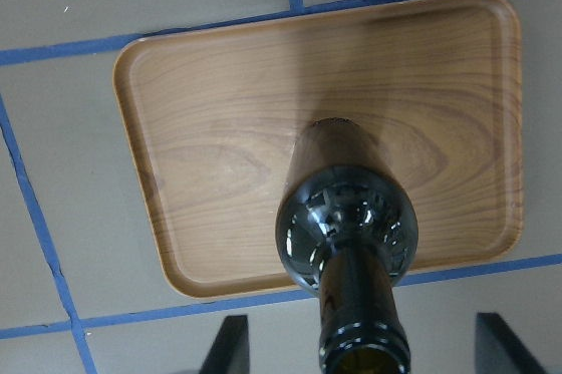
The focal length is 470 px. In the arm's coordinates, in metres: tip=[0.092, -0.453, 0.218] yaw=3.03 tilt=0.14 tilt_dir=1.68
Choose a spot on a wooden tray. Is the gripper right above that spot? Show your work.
Wooden tray: pixel (217, 102)
Going straight down, the gripper lands at: (360, 333)
Offset right in the picture ≈ -0.090 m
Offset up in the picture ≈ 0.055 m
Picture right, in the arm's axes = (cos(yaw), sin(yaw)) = (cos(3.03), sin(3.03)) = (-0.994, 0.111)
Picture up, in the arm's axes = (-sin(yaw), cos(yaw)) = (-0.111, -0.994)
Move = offset right · picture right + offset up · picture up = -0.090 · (-0.994, 0.111) + 0.055 · (-0.111, -0.994) = (0.083, -0.065) m
Target = tip + move = (0.092, -0.453) + (0.083, -0.065) = (0.175, -0.518) m
Length of the move = √(0.083² + (-0.065)²) = 0.105 m
Lined up (within 0.02 m)? 0.105 ≥ 0.02, so no
